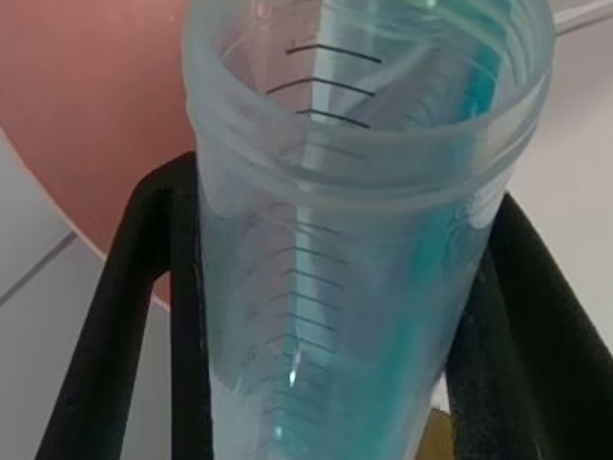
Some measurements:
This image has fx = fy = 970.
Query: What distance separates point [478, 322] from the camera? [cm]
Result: about 10.2 cm
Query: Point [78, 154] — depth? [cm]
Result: about 28.2 cm
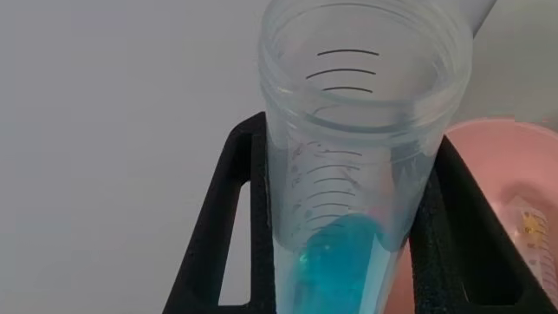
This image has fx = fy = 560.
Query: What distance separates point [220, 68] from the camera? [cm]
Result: about 30.1 cm
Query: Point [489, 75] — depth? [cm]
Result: about 35.7 cm
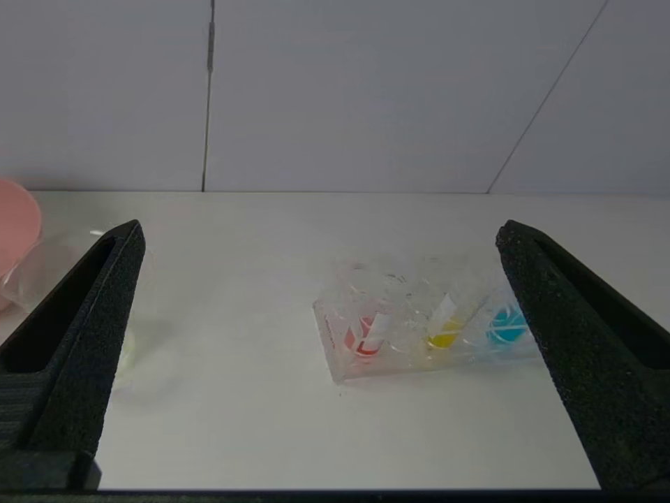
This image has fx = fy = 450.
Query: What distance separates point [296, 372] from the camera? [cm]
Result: about 40.7 cm
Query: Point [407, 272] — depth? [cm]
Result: about 51.2 cm
